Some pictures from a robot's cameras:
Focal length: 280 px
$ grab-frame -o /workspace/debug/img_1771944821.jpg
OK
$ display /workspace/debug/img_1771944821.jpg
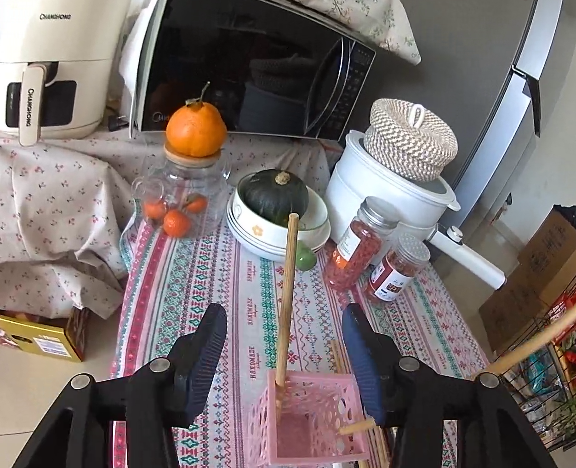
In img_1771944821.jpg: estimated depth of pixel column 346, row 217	48 centimeters
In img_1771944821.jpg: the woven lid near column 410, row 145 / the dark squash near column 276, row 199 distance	21 centimeters
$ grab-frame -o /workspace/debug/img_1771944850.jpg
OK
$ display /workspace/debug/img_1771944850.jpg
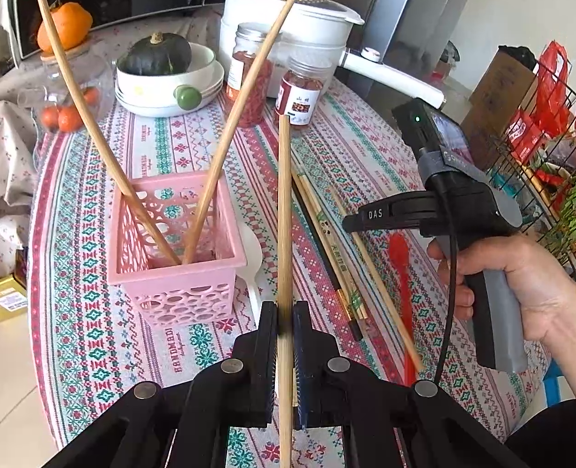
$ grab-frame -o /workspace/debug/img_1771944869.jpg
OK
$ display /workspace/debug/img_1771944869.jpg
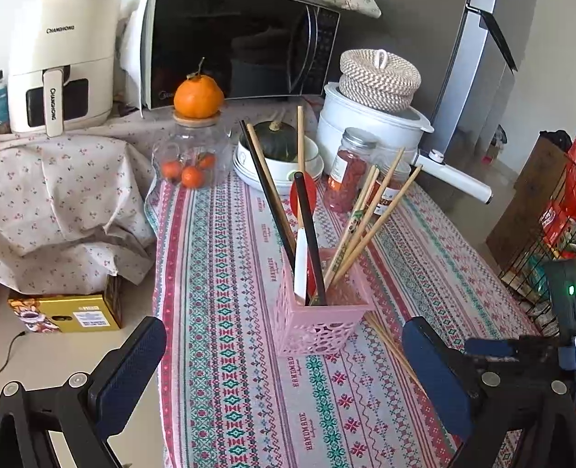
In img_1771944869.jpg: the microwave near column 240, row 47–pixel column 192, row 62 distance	11 centimeters
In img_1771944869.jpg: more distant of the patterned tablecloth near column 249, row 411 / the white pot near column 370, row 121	the white pot
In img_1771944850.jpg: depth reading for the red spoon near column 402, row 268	30 centimeters
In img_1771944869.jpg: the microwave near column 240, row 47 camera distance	48 centimeters
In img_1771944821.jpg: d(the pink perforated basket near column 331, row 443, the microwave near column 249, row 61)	53 centimeters
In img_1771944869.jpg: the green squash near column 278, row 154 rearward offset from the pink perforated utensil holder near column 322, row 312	24 centimeters
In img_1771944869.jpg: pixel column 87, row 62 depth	35 centimeters
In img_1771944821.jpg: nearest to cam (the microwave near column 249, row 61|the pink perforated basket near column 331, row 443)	the pink perforated basket
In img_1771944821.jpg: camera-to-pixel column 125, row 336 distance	26 centimeters
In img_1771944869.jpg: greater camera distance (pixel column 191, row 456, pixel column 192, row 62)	pixel column 192, row 62
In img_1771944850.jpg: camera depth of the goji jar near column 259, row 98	36 centimeters
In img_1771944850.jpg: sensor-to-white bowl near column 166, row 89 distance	31 centimeters
